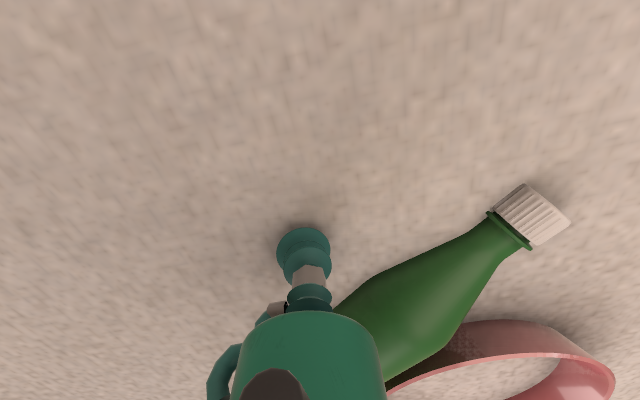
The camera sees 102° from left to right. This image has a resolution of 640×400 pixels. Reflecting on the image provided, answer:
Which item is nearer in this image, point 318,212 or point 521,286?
point 318,212

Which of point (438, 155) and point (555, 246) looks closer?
point (438, 155)

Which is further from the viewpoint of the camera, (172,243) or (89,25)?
(172,243)

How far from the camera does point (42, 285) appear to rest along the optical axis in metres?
0.138

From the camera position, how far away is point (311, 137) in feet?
0.322

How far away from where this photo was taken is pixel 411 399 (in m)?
0.231

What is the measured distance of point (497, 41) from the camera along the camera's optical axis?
8.3 cm

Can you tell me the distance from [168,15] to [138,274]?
0.396 ft

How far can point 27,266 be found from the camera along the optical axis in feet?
0.427

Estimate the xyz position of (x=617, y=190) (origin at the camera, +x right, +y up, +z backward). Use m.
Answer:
(0.132, 0.004, -0.115)

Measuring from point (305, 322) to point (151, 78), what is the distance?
0.090 meters

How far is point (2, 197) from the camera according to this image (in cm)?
10.8

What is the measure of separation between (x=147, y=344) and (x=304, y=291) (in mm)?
151

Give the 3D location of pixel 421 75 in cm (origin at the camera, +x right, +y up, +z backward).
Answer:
(3.4, 4.2, -8.8)

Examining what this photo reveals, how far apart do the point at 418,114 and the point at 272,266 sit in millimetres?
98

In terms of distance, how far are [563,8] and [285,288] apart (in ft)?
0.513

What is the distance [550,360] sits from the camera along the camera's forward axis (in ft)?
0.653

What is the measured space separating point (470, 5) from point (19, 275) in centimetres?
22.8

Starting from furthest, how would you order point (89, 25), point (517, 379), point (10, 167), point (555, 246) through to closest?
point (517, 379), point (555, 246), point (10, 167), point (89, 25)

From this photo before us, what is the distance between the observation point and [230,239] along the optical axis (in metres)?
0.124

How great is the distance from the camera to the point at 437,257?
127 millimetres

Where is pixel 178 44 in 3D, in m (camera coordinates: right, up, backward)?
(-0.044, 0.048, -0.081)

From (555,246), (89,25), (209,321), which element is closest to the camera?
(89,25)
